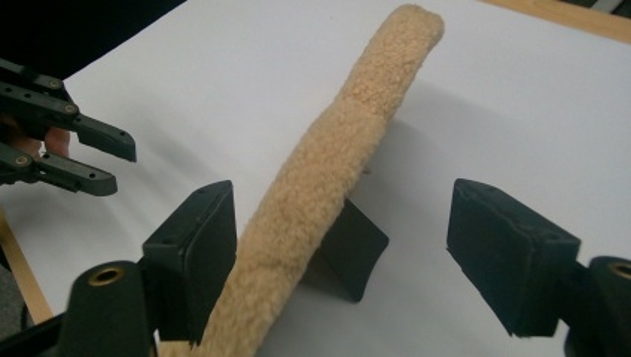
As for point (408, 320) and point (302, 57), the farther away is point (302, 57).
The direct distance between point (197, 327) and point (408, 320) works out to 18.0cm.
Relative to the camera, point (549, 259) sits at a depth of 6.4cm.
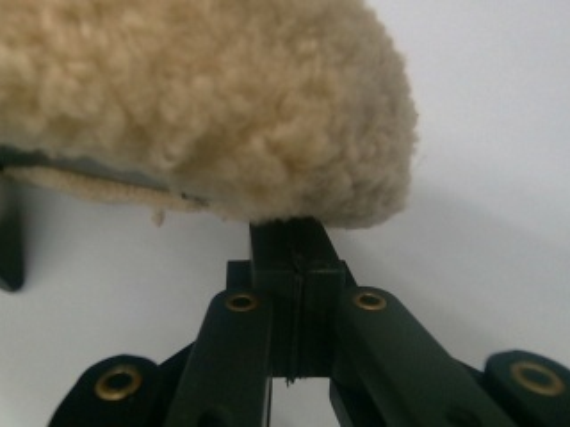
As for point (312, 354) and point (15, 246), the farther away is point (15, 246).
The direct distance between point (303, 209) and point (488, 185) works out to 9.4cm.
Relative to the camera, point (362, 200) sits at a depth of 9.1cm.
